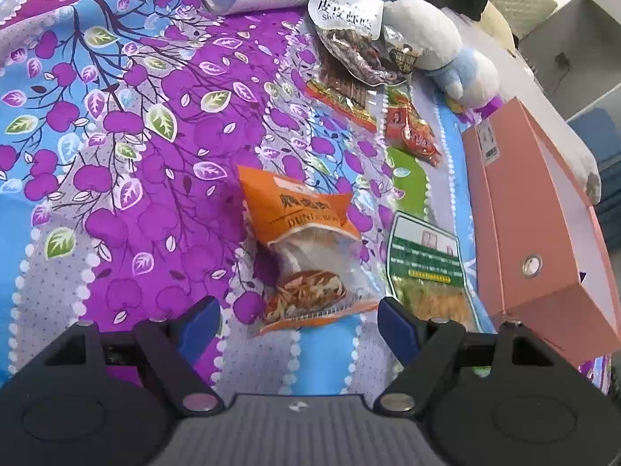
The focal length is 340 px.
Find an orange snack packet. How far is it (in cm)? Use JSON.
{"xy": [323, 284], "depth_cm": 17.8}
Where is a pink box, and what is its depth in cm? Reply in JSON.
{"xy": [545, 271], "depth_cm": 25.6}
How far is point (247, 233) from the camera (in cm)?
20.5
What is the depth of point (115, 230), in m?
0.16
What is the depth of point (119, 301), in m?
0.15
